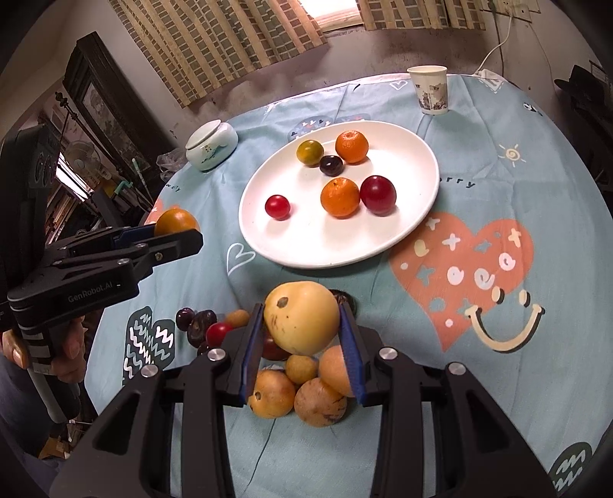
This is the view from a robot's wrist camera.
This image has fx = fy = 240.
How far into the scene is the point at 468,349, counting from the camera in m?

0.143

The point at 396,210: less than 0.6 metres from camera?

Yes

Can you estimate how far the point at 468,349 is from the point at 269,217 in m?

0.272

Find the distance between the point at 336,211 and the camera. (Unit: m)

0.250

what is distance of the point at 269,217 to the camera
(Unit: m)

0.309

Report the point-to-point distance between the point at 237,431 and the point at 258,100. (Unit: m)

1.306

